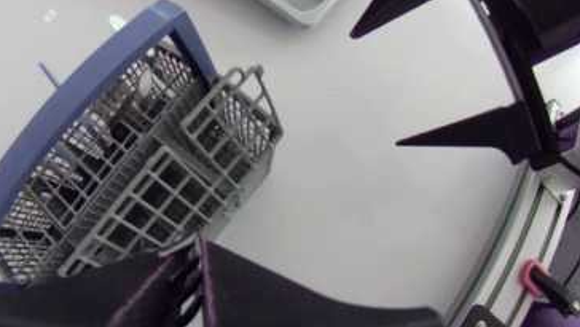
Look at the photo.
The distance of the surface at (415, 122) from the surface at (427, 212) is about 9.9 cm.
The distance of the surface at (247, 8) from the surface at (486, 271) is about 39.7 cm.
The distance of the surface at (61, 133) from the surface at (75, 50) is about 31.4 cm.
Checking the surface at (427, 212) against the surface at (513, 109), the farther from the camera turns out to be the surface at (427, 212).
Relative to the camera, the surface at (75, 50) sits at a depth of 37.4 cm.
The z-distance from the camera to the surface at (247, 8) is 40.3 cm.
